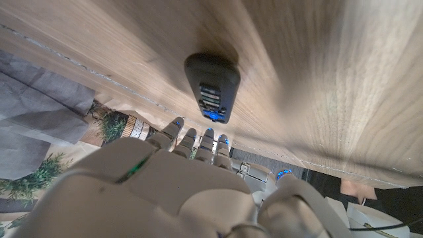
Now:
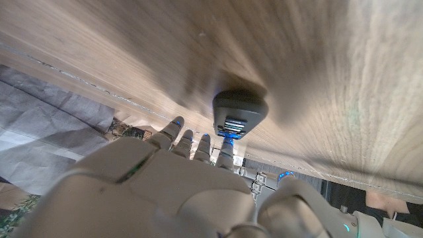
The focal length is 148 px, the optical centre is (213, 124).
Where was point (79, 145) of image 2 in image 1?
[54, 127]
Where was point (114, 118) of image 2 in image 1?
[94, 100]
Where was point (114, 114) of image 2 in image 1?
[94, 95]
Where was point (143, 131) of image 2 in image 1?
[127, 116]
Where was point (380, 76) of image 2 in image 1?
[357, 39]
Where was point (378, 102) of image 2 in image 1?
[354, 73]
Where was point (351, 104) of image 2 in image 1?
[329, 76]
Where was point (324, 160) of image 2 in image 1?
[304, 146]
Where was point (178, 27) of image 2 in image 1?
out of view
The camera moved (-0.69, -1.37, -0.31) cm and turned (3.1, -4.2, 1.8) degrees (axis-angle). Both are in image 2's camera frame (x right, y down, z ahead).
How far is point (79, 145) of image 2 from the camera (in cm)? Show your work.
Match in image 1: (54, 127)
Lens distortion: small
Without the rotation = (54, 127) rotated by (-3.1, 4.2, -1.8) degrees = (76, 139)
Disparity in y = 139 - 145 = -6 px, too small to triangulate
Depth by eye ~ 44.0 cm
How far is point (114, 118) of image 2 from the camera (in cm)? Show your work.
Match in image 1: (94, 100)
Lens distortion: small
Without the rotation = (94, 100) rotated by (-3.1, 4.2, -1.8) degrees = (111, 113)
Disparity in y = 113 - 118 = -5 px, too small to triangulate
Depth by eye ~ 50.2 cm
